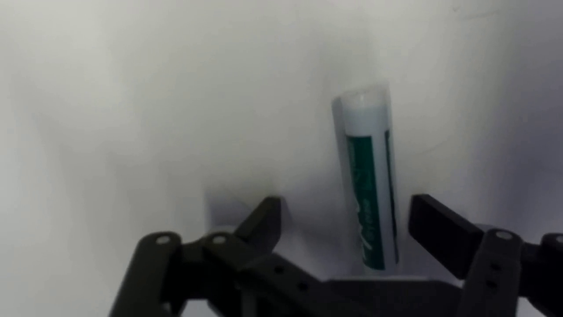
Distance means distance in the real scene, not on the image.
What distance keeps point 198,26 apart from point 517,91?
14.6 centimetres

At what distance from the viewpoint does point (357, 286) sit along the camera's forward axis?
92mm

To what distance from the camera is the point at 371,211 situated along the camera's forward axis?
0.472 feet

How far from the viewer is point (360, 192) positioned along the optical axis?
14.4 centimetres

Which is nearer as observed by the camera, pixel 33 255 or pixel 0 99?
pixel 0 99

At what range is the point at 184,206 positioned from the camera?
0.520 feet

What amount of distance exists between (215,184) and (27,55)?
9.4 centimetres

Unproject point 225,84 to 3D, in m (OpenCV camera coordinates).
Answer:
(-0.025, -0.033, 0.142)

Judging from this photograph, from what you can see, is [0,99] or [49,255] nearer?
[0,99]

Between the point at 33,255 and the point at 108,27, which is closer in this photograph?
the point at 108,27

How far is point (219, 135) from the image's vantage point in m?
0.149

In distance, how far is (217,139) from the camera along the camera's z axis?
14.9cm

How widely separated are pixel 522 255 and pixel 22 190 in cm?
21.0

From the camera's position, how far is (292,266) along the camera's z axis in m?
0.092

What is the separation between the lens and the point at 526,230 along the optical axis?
17.3cm

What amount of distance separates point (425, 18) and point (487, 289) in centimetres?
10.9

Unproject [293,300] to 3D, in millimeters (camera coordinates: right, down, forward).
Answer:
(3, 35, 80)

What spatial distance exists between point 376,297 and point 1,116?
0.166 meters

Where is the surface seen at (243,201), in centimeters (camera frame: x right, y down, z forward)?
(-2.0, 2.1, 16.0)

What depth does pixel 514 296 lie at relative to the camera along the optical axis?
0.266ft

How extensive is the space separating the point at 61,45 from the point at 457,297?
0.168 meters
